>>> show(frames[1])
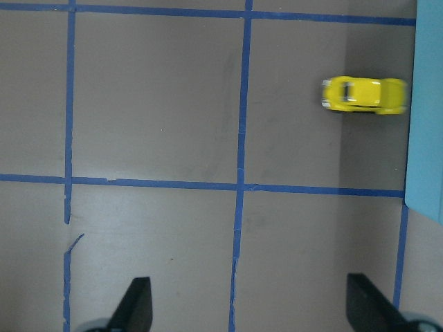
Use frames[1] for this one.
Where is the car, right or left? right
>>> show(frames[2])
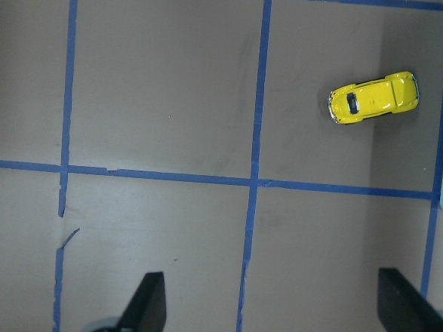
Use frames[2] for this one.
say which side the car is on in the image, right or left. right
